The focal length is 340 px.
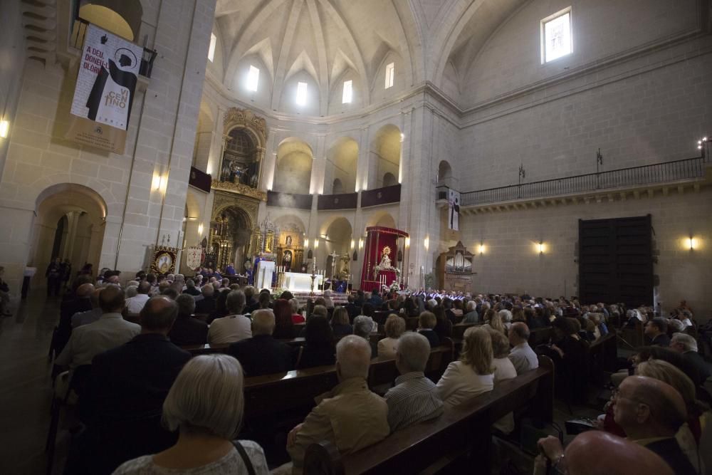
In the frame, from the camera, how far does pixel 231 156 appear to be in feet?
65.5

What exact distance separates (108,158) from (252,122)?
11.5 meters

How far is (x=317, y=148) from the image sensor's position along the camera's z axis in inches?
818

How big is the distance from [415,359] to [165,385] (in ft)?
4.84

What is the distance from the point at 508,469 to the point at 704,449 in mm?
1255

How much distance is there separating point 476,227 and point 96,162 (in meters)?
15.1

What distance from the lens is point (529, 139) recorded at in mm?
16141

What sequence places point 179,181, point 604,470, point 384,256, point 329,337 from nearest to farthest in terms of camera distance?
point 604,470
point 329,337
point 179,181
point 384,256

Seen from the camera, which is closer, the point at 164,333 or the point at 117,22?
the point at 164,333

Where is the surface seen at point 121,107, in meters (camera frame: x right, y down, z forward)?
(-5.80, -3.22, 8.35)

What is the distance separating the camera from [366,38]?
19.2 meters

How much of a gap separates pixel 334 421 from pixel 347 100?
70.8 feet

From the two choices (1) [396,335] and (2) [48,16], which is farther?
(2) [48,16]

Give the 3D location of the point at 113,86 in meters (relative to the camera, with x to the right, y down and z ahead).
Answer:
(-5.89, -3.67, 8.20)

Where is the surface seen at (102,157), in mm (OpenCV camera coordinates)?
(-6415, -2039, 8555)

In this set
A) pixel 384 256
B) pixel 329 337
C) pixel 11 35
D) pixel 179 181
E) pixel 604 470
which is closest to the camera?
pixel 604 470

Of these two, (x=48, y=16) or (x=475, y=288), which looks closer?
(x=48, y=16)

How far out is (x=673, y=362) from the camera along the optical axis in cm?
236

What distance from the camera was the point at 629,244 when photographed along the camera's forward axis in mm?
12344

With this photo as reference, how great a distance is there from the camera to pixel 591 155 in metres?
14.2

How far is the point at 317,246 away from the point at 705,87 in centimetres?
1774

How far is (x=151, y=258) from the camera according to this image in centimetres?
892

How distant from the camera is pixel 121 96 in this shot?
8328 millimetres
